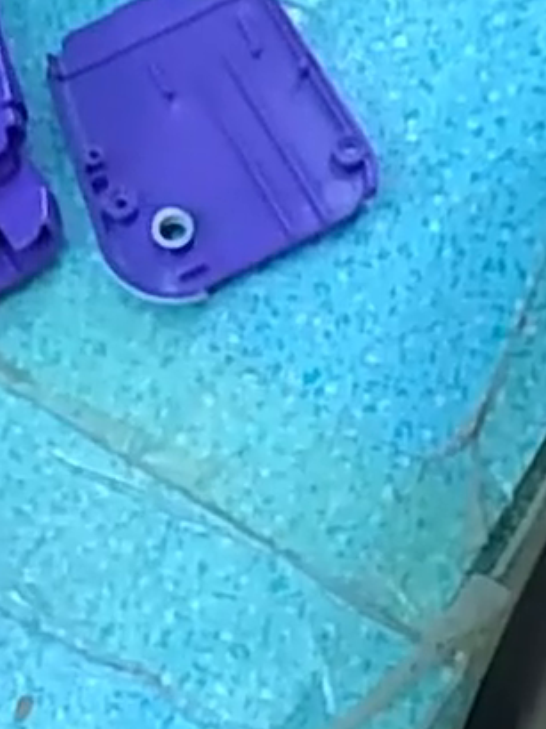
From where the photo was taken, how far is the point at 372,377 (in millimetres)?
237

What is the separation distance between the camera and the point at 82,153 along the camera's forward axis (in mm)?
241

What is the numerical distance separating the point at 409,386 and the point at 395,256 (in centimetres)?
2.6

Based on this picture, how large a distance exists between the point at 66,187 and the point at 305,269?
0.049 m

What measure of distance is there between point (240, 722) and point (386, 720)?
1.00 inches

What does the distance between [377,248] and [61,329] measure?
0.062 m

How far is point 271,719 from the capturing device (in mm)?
217

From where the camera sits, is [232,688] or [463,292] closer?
[232,688]

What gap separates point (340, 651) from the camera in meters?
0.221

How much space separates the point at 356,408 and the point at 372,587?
0.033 meters

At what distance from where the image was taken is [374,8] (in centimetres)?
26.0

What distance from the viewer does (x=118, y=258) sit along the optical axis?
0.236 m

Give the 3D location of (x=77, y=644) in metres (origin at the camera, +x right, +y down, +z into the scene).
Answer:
(-0.035, 0.050, 0.219)

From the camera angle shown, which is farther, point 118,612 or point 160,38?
point 160,38

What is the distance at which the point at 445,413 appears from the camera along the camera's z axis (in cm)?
23.6

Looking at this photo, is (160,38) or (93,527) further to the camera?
(160,38)

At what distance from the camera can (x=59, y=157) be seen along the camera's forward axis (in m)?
0.247

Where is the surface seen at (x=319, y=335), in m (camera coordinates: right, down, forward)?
(0.009, -0.005, 0.239)

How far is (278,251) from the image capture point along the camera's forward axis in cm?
24.0

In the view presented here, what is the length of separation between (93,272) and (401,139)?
0.065 metres

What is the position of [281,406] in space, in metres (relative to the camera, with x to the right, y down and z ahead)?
(0.002, 0.008, 0.235)
